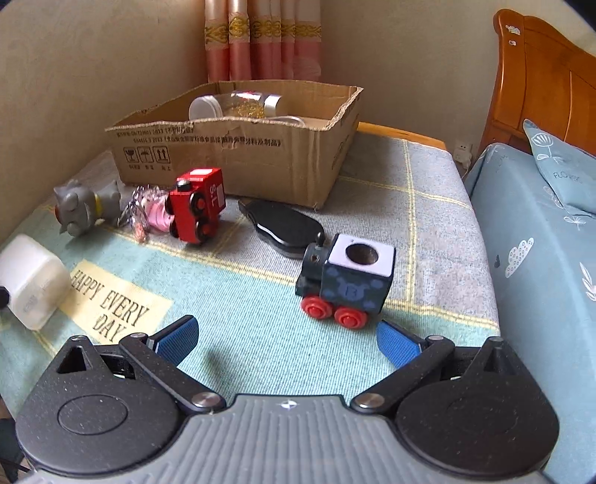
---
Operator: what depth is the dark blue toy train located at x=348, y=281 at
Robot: ~0.126 metres
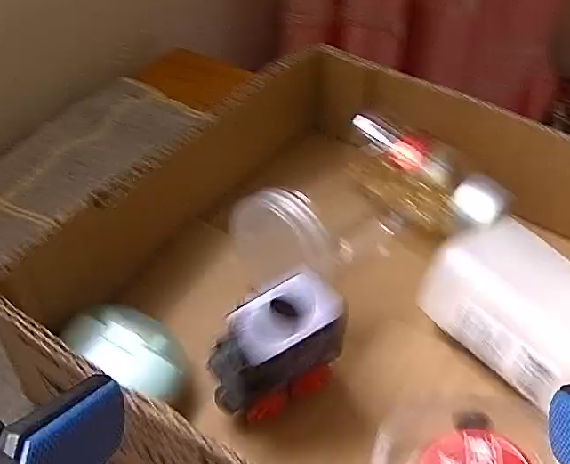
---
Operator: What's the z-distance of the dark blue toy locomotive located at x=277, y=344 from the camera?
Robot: ~0.238 metres
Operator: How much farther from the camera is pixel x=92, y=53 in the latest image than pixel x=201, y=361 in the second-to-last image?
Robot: 0.315 metres
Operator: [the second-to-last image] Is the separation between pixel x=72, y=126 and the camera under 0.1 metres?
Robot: No
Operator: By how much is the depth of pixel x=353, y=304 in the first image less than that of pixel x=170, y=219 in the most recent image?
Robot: 0.190 metres
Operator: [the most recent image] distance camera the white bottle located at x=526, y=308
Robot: ~0.264 metres
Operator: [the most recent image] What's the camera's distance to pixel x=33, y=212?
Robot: ~0.367 metres
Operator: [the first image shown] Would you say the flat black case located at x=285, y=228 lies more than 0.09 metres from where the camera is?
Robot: Yes
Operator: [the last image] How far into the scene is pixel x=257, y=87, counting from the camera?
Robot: ~0.345 metres
